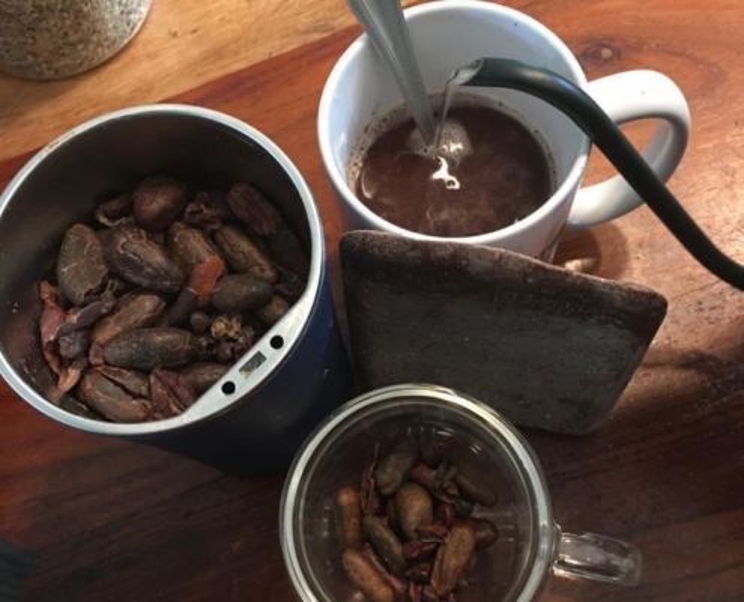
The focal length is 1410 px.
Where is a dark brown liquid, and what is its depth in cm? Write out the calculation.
Pixel: (477, 175)
Edge pixels: (355, 190), (549, 167)
Size in pixels = sqrt((549 - 355)^2 + (190 - 167)^2) = 195 px
Real size ≈ 6.4 cm
Distance from the camera = focal length * real size / size in pixels = 1410 * 6.4 / 195 = 46.3 cm
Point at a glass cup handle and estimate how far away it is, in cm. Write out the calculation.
Pixel: (598, 559)
Edge pixels: (558, 550), (639, 568)
Size in pixels = sqrt((639 - 558)^2 + (568 - 550)^2) = 83 px
Real size ≈ 2.6 cm
Distance from the camera = focal length * real size / size in pixels = 1410 * 2.6 / 83 = 44.2 cm
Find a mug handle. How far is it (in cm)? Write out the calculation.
Pixel: (657, 151)
Edge pixels: (598, 223), (662, 74)
Size in pixels = sqrt((662 - 598)^2 + (223 - 74)^2) = 162 px
Real size ≈ 4.9 cm
Distance from the camera = focal length * real size / size in pixels = 1410 * 4.9 / 162 = 42.6 cm
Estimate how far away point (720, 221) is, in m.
0.494
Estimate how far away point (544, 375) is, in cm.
45.8
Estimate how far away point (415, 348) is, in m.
0.465
